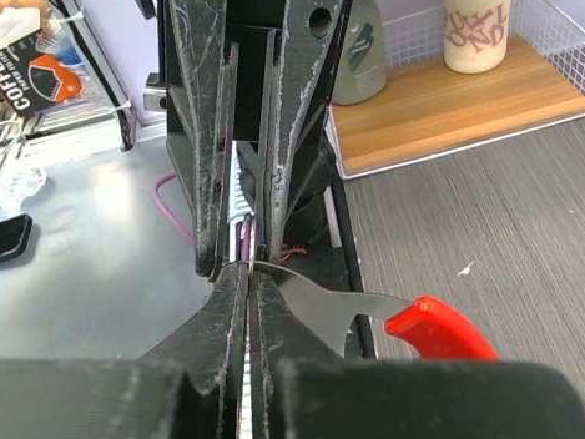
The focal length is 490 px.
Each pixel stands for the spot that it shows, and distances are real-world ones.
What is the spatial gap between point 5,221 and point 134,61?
0.974 feet

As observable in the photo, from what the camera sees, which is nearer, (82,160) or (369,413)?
(369,413)

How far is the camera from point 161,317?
1.702 feet

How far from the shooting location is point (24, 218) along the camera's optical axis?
660 mm

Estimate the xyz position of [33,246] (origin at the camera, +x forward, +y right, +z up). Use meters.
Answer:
(0.642, -0.356, -0.037)

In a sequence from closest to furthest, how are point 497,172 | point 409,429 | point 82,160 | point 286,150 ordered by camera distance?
point 409,429 < point 286,150 < point 497,172 < point 82,160

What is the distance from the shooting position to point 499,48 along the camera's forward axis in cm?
62.6

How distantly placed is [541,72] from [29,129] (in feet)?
2.72

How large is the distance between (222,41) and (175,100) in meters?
0.04

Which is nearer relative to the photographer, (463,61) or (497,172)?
(497,172)

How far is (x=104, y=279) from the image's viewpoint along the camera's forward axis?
574mm

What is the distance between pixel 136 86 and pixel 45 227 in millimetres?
251

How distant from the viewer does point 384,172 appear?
597mm

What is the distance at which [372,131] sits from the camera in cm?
63.0

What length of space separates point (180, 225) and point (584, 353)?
43.9 centimetres

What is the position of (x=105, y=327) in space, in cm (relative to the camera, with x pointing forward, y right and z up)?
(52.5, -20.7, -12.0)

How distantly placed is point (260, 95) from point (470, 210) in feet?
1.30

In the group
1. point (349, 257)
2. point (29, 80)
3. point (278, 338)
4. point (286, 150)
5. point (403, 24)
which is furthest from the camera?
point (29, 80)

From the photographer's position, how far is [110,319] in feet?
1.74

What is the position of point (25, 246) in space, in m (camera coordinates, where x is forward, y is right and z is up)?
(0.639, -0.365, -0.037)

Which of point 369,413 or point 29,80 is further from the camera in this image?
point 29,80

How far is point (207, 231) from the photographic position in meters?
0.14

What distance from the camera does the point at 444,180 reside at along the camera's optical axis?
0.57m
